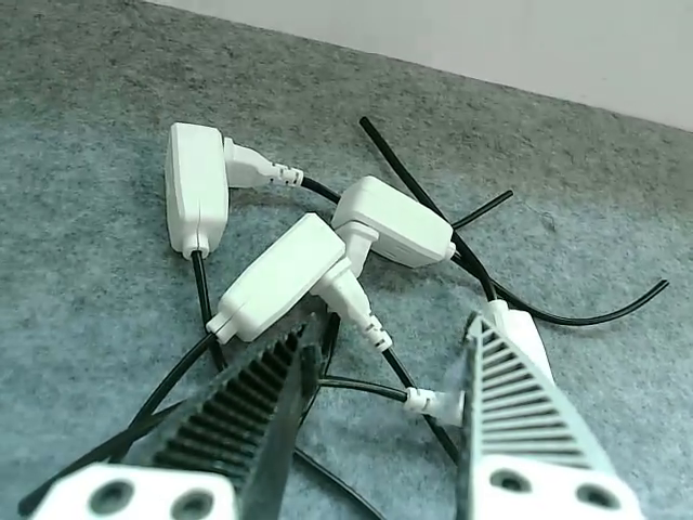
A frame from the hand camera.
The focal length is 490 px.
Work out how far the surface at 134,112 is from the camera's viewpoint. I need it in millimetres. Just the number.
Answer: 281
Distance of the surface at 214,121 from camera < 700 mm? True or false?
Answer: true
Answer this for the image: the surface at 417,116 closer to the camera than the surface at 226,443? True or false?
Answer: false
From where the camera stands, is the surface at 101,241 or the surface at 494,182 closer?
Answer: surface at 101,241
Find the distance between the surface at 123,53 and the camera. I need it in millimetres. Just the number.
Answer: 311
